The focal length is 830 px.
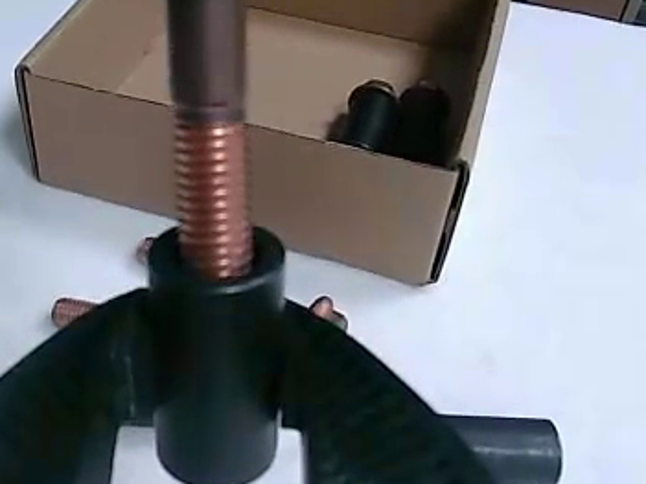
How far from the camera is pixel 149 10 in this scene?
35.5 centimetres

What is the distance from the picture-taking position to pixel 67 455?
0.305 ft

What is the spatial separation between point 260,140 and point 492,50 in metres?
0.094

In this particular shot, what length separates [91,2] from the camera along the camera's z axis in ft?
0.986

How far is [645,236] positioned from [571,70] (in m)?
0.107

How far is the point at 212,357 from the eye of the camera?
0.384ft

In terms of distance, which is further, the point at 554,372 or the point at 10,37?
the point at 10,37

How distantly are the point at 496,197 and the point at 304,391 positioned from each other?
0.735ft

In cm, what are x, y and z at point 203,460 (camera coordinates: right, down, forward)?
(-1.8, 3.3, 12.7)

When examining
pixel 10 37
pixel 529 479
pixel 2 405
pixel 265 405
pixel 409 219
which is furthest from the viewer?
pixel 10 37

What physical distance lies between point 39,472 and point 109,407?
0.019 metres

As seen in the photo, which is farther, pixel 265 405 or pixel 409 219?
pixel 409 219

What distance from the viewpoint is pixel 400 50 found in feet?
1.264

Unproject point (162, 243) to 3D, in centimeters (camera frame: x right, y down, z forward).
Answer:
(-2.4, 0.0, 12.1)

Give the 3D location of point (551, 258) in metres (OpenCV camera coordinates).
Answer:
(0.080, 0.006, 0.302)

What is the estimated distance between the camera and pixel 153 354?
12.2 centimetres

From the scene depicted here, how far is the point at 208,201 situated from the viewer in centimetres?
10.7

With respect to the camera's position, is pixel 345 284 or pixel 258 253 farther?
pixel 345 284

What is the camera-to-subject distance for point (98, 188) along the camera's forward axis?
0.296 meters

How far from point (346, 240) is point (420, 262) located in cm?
2.5

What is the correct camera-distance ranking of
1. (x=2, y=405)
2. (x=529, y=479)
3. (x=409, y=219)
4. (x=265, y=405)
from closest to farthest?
1. (x=2, y=405)
2. (x=265, y=405)
3. (x=529, y=479)
4. (x=409, y=219)

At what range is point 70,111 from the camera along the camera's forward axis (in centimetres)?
27.3

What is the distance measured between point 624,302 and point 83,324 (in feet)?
0.718
